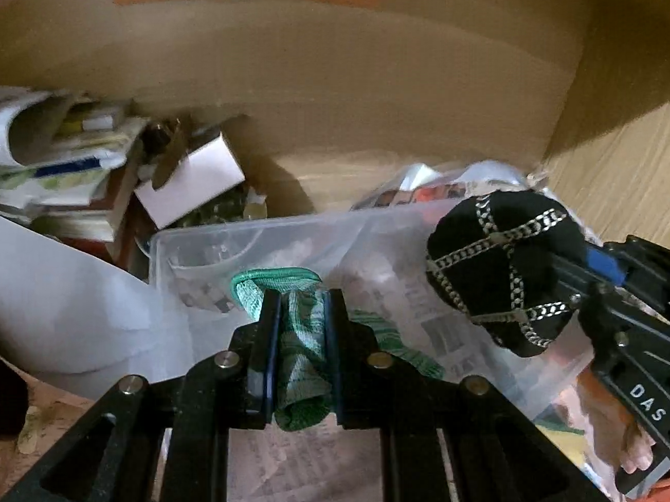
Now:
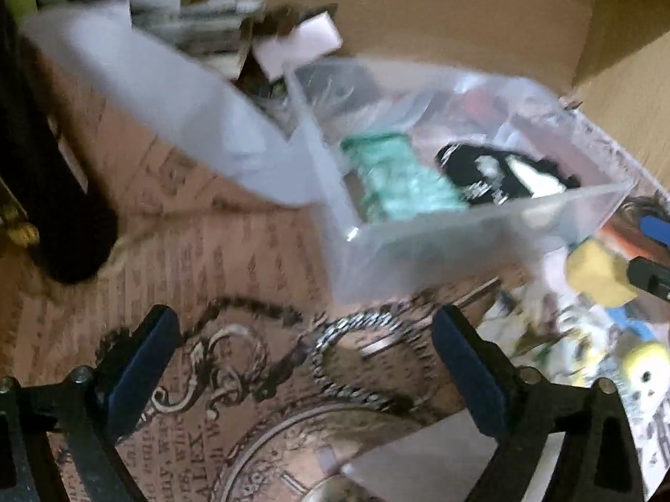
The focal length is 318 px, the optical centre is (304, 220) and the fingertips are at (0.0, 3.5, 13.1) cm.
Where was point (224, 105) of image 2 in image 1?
[102, 280]
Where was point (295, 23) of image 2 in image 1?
[181, 158]
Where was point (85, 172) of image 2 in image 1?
out of view
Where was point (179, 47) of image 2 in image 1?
[37, 218]
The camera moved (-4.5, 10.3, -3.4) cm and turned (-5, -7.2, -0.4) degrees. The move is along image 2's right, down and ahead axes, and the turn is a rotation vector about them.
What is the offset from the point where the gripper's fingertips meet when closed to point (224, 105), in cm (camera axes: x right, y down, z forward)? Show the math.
Match in image 1: (102, 280)
Lens distortion: too large to triangulate
Depth ~ 20.9 cm
Right of the camera ~ -5.6 cm
Down from the camera ~ -8.2 cm
Offset = (right, down, depth) - fingertips = (-5.6, -8.2, 20.9) - (0.0, 3.5, 13.1) = (-5.6, -11.7, 7.8) cm
Between the fingers? no
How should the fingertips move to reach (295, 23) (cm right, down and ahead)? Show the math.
Match in image 1: (181, 158)
Lens distortion: too large to triangulate
Depth ~ 22.4 cm
Right of the camera ~ -0.7 cm
Down from the camera ~ -16.2 cm
Offset = (right, down, depth) - fingertips = (-0.7, -16.2, 22.4) - (0.0, 3.5, 13.1) = (-0.7, -19.7, 9.3) cm
Between the fingers? no
